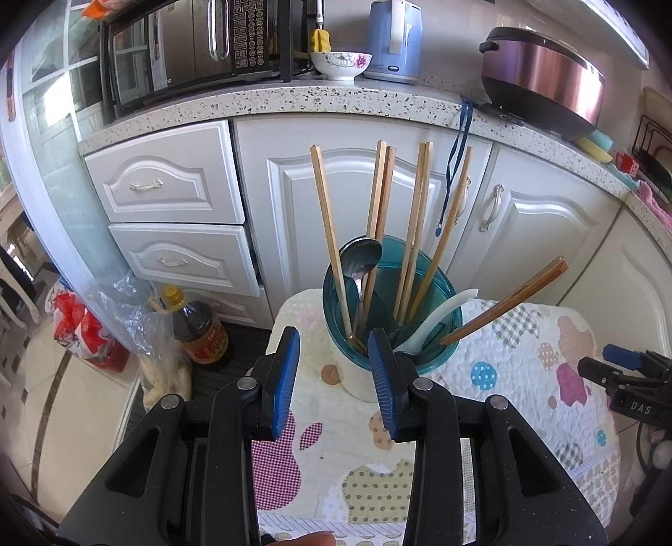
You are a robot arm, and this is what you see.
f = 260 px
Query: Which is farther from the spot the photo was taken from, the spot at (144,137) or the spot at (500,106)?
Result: The spot at (500,106).
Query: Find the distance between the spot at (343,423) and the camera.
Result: 24.4 centimetres or so.
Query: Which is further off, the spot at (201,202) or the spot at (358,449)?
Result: The more distant is the spot at (201,202).
